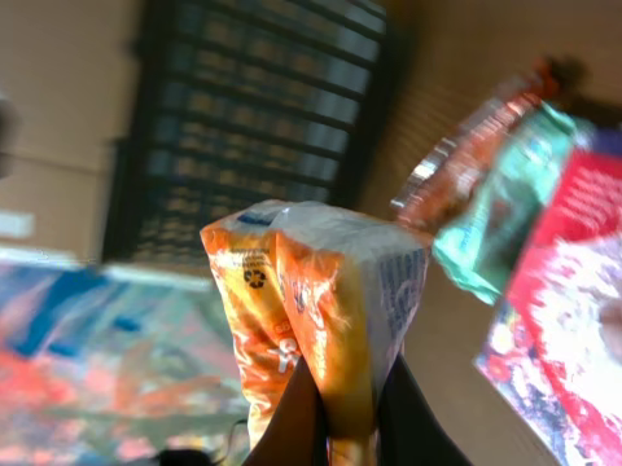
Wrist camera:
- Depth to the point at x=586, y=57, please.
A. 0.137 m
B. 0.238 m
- B.
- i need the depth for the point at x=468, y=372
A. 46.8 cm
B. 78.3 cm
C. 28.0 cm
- C.
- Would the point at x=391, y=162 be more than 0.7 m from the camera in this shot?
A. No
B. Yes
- A.
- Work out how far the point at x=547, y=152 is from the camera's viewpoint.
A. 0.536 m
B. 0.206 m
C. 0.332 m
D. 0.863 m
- B.
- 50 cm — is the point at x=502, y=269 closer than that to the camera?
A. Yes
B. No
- A.
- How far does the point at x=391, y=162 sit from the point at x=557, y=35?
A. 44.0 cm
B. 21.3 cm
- B.
